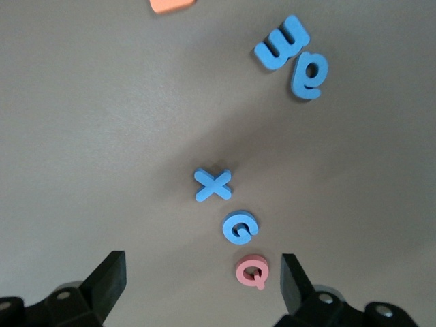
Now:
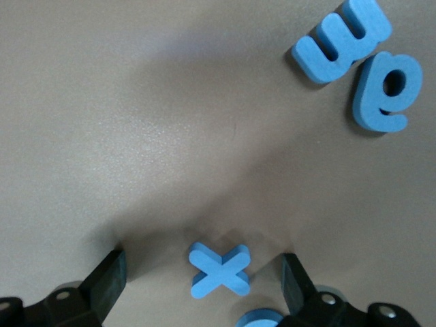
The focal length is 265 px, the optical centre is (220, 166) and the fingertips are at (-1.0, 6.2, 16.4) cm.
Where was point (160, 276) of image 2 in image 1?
[177, 189]
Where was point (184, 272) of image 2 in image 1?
[192, 186]
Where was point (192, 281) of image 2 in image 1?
[196, 191]
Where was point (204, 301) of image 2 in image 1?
[203, 203]
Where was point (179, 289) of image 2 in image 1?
[188, 197]
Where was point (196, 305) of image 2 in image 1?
[199, 207]
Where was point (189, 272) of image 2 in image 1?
[195, 186]
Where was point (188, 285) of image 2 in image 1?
[194, 194]
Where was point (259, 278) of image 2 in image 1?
[237, 189]
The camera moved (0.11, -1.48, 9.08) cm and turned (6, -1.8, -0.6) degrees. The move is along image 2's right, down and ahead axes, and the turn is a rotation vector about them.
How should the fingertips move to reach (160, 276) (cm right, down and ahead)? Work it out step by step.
In image 1: (177, 189)
Lens distortion: small
Without the rotation = (177, 189) rotated by (-6, 1.8, 0.6) degrees = (185, 217)
Disparity in y = 217 - 276 = -59 px
Pixels from centre = 217 - 166 = 51 px
Depth = (focal length * move down - pixels from centre * move ahead) / disparity = (265 * (-1.48) - 51 * 9.08) / (-59) = (-392.2 - 463.08) / (-59) = -855.28 / (-59) = 14.5 cm
Right of the camera = (x - centre x) * depth / focal length = (160 - 220) * 14.5 / 265 = -3.3 cm
Down from the camera = (y - centre y) * depth / focal length = (276 - 166) * 14.5 / 265 = 6.0 cm
From the fingertips = (right, down, depth) - fingertips = (-3.3, 6.0, 14.5) - (-1.0, 6.2, 16.4) = (-2.3, -0.2, -1.9) cm
Is that point where the fingertips would close? maybe
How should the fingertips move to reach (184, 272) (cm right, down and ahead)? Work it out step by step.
In image 1: (192, 186)
Lens distortion: small
Without the rotation = (192, 186) rotated by (-6, 1.8, 0.6) degrees = (200, 214)
Disparity in y = 214 - 272 = -58 px
Pixels from centre = 214 - 166 = 48 px
Depth = (focal length * move down - pixels from centre * move ahead) / disparity = (265 * (-1.48) - 48 * 9.08) / (-58) = (-392.2 - 435.84) / (-58) = -828.04 / (-58) = 14.3 cm
Right of the camera = (x - centre x) * depth / focal length = (184 - 220) * 14.3 / 265 = -1.9 cm
Down from the camera = (y - centre y) * depth / focal length = (272 - 166) * 14.3 / 265 = 5.7 cm
From the fingertips = (right, down, depth) - fingertips = (-1.9, 5.7, 14.3) - (-1.0, 6.2, 16.4) = (-0.9, -0.5, -2.1) cm
Is that point where the fingertips would close? yes
